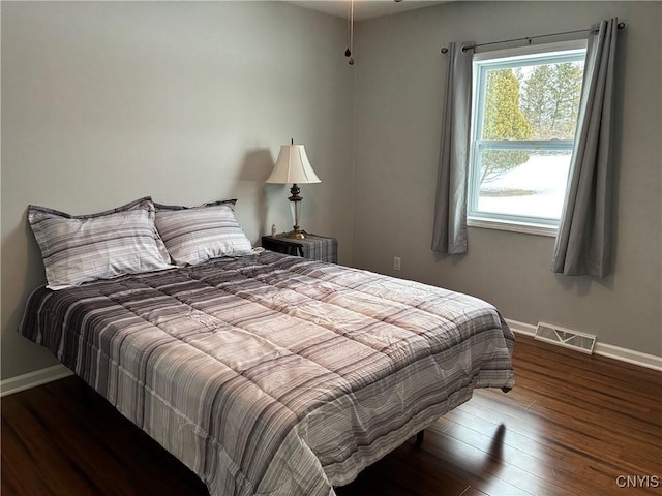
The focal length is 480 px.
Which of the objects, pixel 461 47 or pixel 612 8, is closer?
pixel 612 8

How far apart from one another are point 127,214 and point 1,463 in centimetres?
143

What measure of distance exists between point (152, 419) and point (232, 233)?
1717 millimetres

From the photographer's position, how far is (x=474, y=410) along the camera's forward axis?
258 centimetres

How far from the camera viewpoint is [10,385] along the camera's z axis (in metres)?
2.72

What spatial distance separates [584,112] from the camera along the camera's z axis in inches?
121

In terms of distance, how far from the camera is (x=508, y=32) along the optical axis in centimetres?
347

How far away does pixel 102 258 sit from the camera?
8.77 feet

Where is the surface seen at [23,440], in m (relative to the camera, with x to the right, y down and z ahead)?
(-1.46, 0.91, 2.26)

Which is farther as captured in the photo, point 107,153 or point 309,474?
point 107,153

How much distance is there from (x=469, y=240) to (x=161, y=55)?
8.70 feet

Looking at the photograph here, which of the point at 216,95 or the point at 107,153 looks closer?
the point at 107,153

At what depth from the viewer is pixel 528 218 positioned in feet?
11.9

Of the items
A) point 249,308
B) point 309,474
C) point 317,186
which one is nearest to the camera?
point 309,474

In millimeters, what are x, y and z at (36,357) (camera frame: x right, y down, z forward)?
(-1737, 644, 2818)

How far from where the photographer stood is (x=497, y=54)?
11.6 feet

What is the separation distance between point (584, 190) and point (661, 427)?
4.73 feet

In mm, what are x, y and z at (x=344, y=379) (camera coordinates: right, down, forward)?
(47, 444, 1609)

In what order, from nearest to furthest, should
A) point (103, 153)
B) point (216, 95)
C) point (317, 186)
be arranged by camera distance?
1. point (103, 153)
2. point (216, 95)
3. point (317, 186)

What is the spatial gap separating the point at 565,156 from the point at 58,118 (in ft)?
10.8

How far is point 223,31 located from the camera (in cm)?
344

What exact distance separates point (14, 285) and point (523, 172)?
3.48 meters

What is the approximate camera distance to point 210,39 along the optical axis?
11.0 feet
